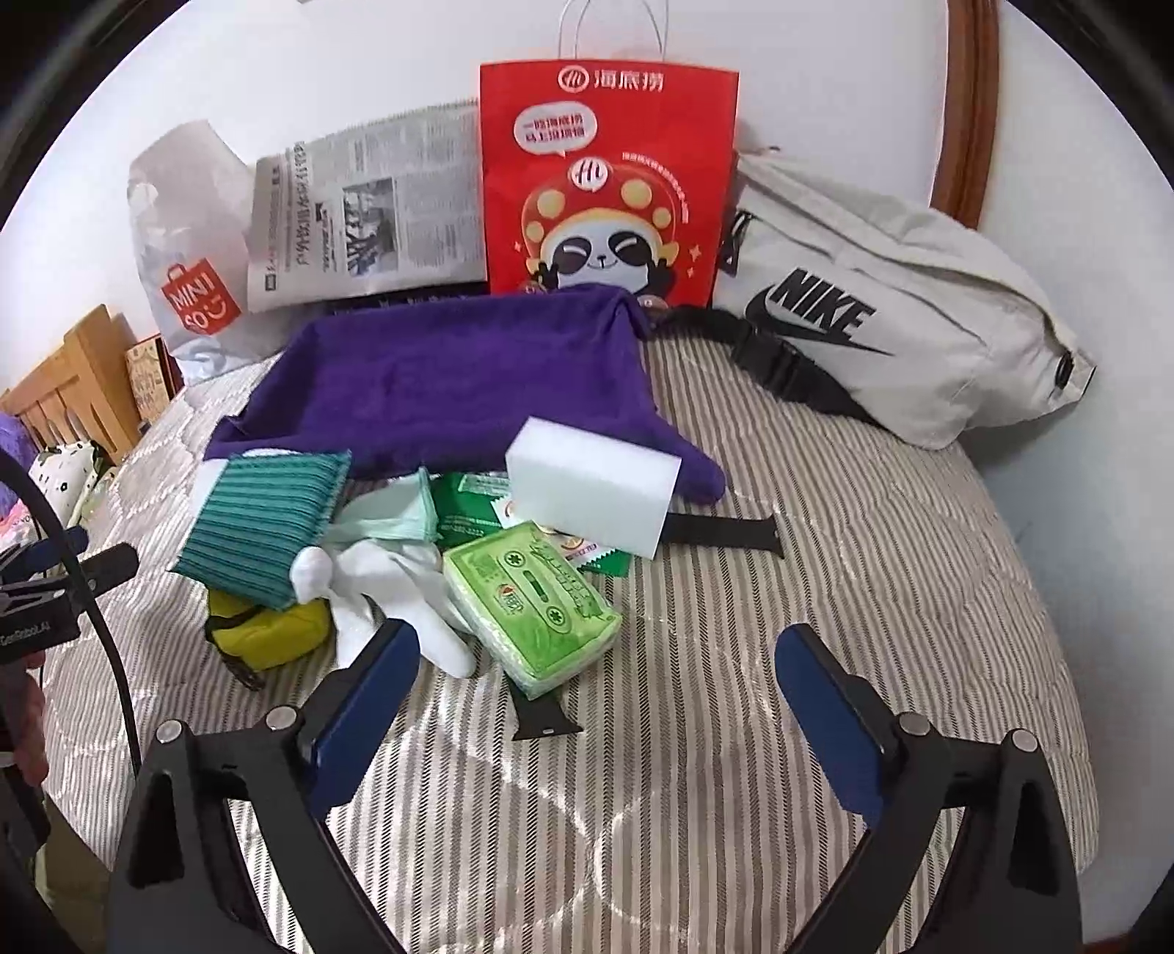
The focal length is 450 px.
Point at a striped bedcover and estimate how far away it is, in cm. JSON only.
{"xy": [690, 823], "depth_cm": 15.2}
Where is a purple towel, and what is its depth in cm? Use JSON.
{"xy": [438, 385], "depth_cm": 35.2}
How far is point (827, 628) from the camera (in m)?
0.216
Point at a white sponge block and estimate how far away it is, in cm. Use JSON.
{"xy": [577, 481], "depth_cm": 21.2}
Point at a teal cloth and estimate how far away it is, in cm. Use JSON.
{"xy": [266, 508], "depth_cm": 19.7}
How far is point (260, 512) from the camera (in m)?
0.195
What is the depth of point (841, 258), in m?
0.309
